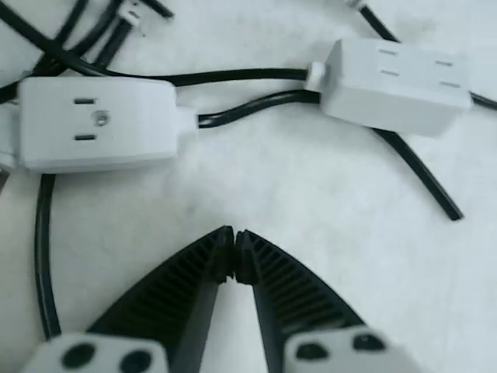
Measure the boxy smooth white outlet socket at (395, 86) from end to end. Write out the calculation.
Real size ≈ 7.3 cm
Edge pixels: (308, 70), (471, 101)
Size in the image = sqrt((471 - 308)^2 + (101 - 70)^2) = 166 px
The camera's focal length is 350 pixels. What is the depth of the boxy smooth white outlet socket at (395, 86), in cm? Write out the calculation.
Depth = focal length * real size / size in the image = 350 * 7.3 / 166 = 15.4 cm
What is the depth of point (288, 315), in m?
0.089
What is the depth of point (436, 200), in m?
0.169
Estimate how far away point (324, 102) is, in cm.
15.7
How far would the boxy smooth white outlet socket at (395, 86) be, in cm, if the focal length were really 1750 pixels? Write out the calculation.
Depth = focal length * real size / size in the image = 1750 * 7.3 / 166 = 77.0 cm
